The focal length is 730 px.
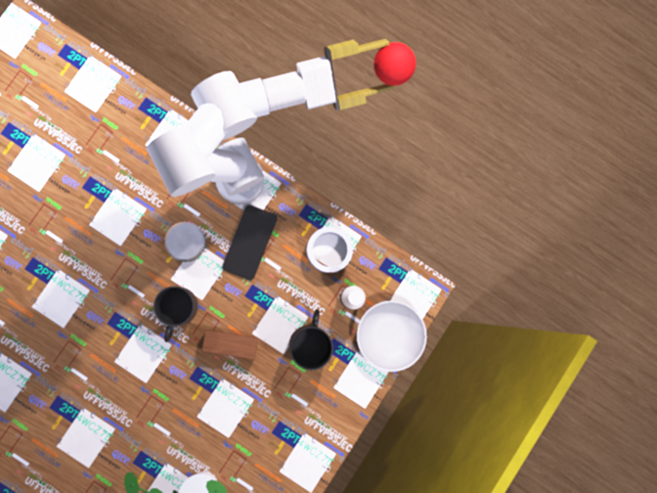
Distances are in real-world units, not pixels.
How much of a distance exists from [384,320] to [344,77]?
3.436 ft

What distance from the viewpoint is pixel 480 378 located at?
1.729 m

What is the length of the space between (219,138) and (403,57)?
335 mm

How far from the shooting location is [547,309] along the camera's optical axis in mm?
2354

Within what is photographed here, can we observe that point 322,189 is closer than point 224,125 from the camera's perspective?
No

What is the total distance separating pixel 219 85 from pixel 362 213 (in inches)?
47.16

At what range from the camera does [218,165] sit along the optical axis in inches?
48.85

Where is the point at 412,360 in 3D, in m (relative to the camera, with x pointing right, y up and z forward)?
(0.179, -0.244, 1.562)

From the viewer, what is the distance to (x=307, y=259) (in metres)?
1.594

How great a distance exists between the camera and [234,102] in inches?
46.53

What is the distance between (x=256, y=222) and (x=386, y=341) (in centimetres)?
38.5

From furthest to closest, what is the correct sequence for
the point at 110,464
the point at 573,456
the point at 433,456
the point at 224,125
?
the point at 573,456, the point at 433,456, the point at 110,464, the point at 224,125

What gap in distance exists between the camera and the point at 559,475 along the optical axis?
91.24 inches

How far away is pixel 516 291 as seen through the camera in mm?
2351

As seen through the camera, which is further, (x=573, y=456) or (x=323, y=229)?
(x=573, y=456)

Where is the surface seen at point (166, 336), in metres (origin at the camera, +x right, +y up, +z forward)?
(-0.333, -0.186, 1.491)

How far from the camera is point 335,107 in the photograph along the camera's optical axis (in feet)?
4.126

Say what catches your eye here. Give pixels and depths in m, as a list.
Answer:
- bowl (391, 336): 1.591 m
- mug (175, 307): 1.560 m
- bottle (352, 297): 1.461 m
- phone (249, 242): 1.579 m
